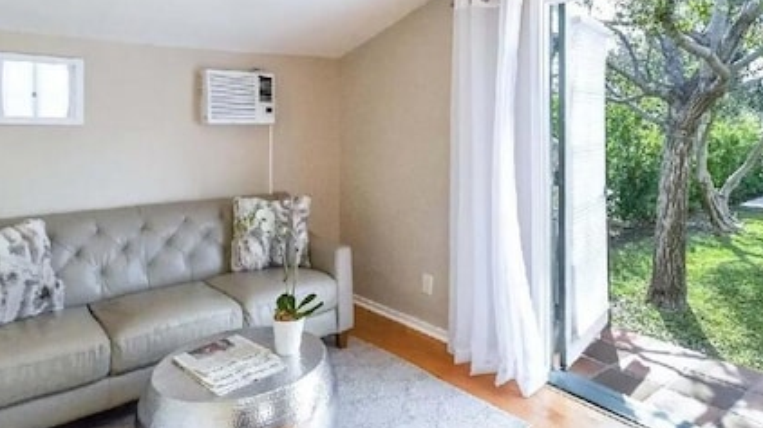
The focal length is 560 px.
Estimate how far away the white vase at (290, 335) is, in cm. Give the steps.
Opposite edges: (288, 320), (288, 357)
Real size ~ 13.9 cm
Apparent size = 357 - 320 = 37 px
Distance from the camera = focal length * real size / apparent size = 560 * 13.9 / 37 = 210.4 cm
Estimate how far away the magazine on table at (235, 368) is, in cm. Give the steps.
Opposite edges: (171, 356), (284, 365)
Real size ~ 40.3 cm
Apparent size = sqrt((284 - 171)**2 + (365 - 356)**2) = 113 px
Distance from the camera = focal length * real size / apparent size = 560 * 40.3 / 113 = 199.7 cm
